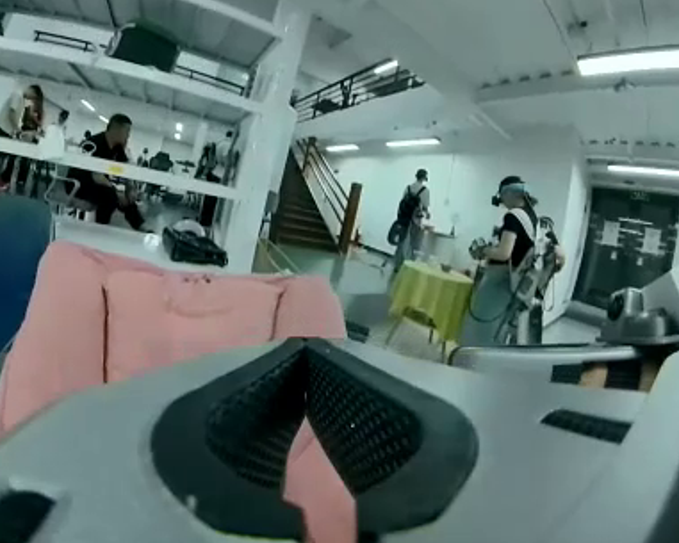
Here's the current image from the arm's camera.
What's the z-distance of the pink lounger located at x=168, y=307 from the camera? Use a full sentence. The range from the camera to the pink lounger located at x=168, y=307 is 464 mm.
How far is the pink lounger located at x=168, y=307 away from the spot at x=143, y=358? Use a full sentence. The distance from the pink lounger located at x=168, y=307 to the spot at x=143, y=358 is 108 mm.
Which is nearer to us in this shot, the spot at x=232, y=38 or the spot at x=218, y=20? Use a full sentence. Of the spot at x=232, y=38 and the spot at x=218, y=20, nearest the camera position is the spot at x=218, y=20.
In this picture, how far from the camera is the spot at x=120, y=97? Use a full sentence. Measured from the camera, the spot at x=120, y=97 is 1025 mm away.
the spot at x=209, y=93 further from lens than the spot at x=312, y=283 yes
